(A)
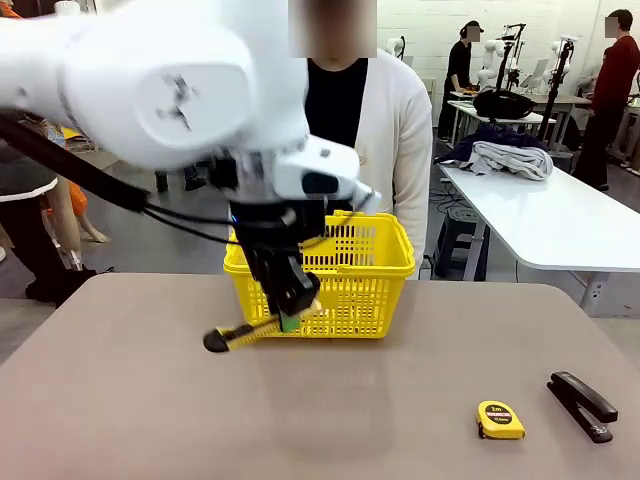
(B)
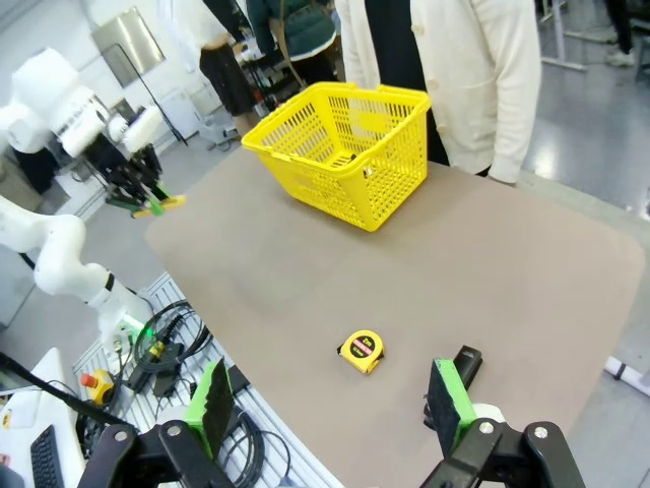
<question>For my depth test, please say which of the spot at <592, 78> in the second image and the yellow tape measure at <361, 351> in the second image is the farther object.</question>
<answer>The spot at <592, 78> in the second image.</answer>
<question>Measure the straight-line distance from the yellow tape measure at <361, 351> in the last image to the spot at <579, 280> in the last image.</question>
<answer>1.2 feet.</answer>
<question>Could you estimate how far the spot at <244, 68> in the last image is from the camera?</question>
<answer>9.0 feet.</answer>
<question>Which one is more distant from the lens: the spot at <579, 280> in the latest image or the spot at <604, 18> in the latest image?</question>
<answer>The spot at <604, 18> in the latest image.</answer>
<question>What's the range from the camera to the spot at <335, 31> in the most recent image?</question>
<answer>6.0 feet.</answer>
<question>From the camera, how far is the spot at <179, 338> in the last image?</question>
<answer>3.0 feet.</answer>
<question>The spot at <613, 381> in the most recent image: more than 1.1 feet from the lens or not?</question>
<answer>Yes.</answer>
